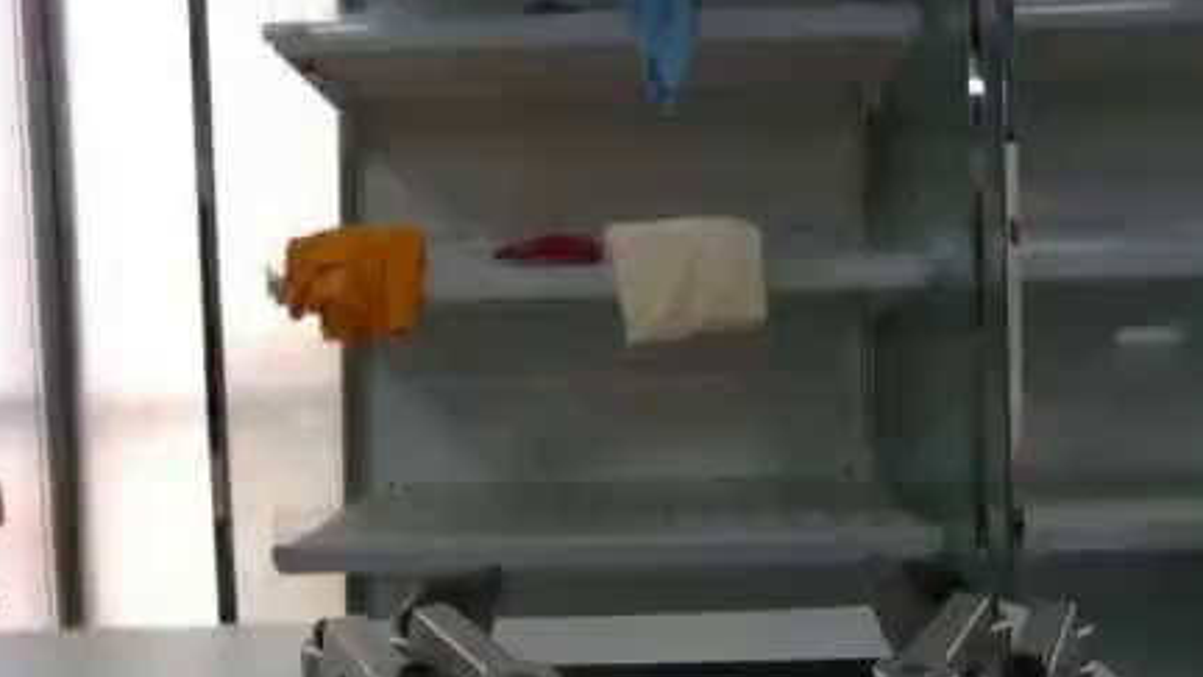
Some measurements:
### Need depth of the cloth at pixel column 692, row 285 from the camera. Don't use digits.
four feet

### Quick one: is the cloth at pixel column 692, row 285 under 1 foot wide? Answer yes or no.
yes

